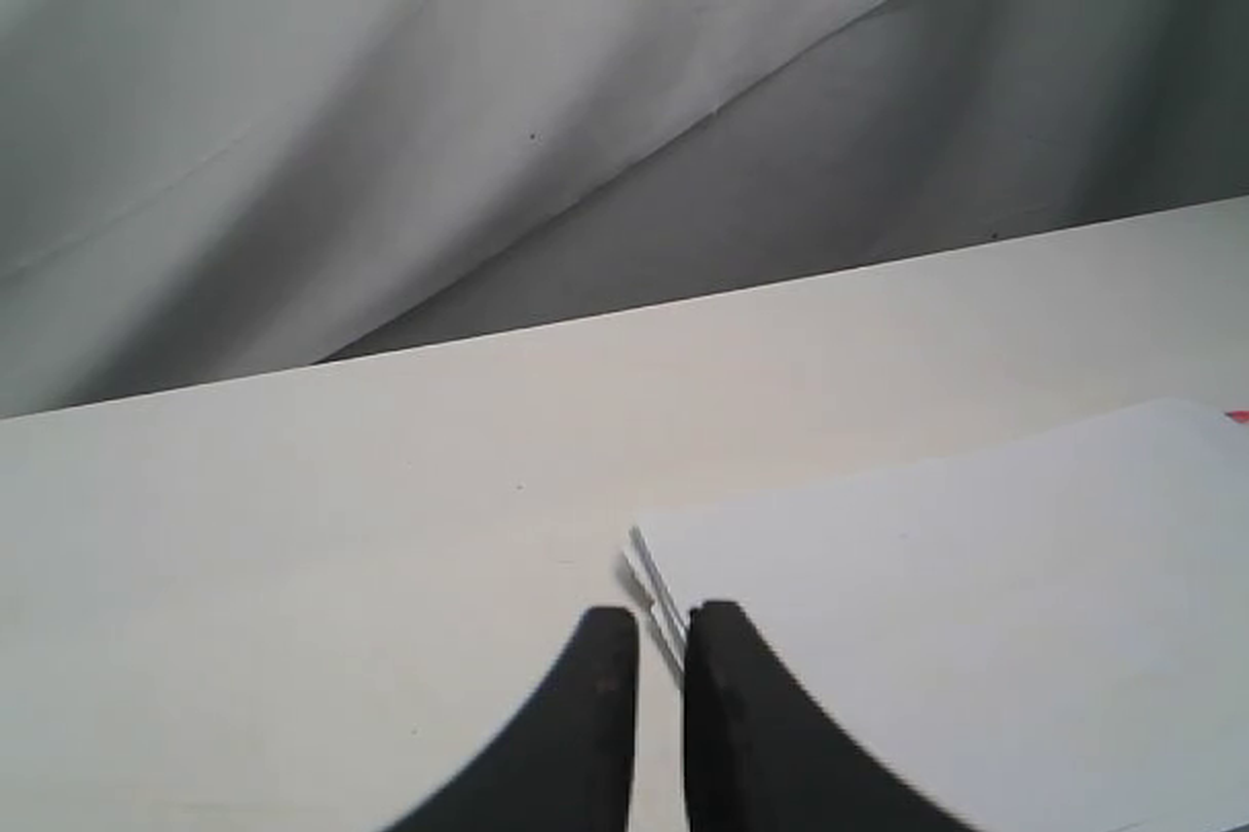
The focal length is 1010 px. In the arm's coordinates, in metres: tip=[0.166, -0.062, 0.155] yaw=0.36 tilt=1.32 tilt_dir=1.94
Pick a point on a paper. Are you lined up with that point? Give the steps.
Paper: at (1007, 594)
Spot straight below the gripper: below the image
Offset right in the image: about 0.135 m
Offset up in the image: about 0.231 m
Image right, in the arm's axes = (cos(yaw), sin(yaw)) = (cos(0.36), sin(0.36)) = (0.936, 0.352)
Image up, in the arm's axes = (-sin(yaw), cos(yaw)) = (-0.352, 0.936)
Move = offset right * image right + offset up * image up = 0.135 * (0.936, 0.352) + 0.231 * (-0.352, 0.936) = (0.045, 0.264) m
Target = tip + move = (0.166, -0.062) + (0.045, 0.264) = (0.211, 0.202) m
Length of the move = sqrt(0.045^2 + 0.264^2) = 0.268 m
Lined up (within 0.02 m)? 0.268 >= 0.02, so no
